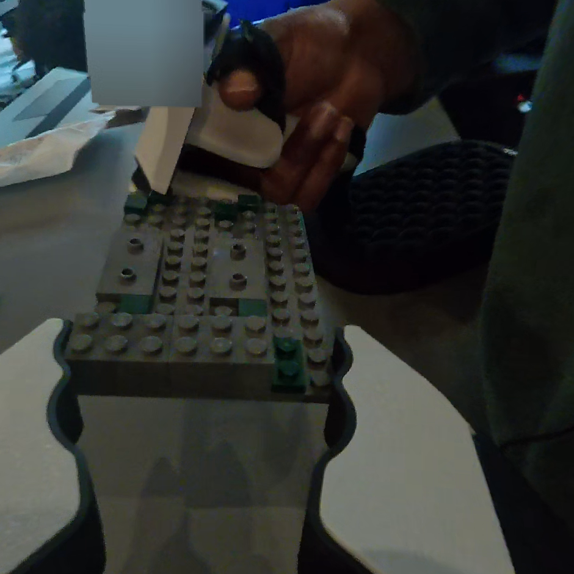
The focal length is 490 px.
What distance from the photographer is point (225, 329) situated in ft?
0.38

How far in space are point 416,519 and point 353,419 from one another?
0.02 metres

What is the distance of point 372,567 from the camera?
0.06m

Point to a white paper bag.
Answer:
[2, 160]

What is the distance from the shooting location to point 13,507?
2.49 inches

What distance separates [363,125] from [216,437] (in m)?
0.20

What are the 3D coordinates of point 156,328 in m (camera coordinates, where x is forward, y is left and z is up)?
(0.115, 0.032, -0.011)

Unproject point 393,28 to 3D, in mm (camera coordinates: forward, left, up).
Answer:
(321, -55, 143)

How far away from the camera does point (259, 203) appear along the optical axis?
0.18 meters

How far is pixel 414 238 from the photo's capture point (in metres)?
0.34

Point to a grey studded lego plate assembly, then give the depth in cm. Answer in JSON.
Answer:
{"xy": [212, 262], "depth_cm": 15.1}

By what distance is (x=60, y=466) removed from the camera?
0.236ft

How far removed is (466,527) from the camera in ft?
0.24

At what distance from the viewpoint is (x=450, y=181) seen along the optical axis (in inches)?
15.22
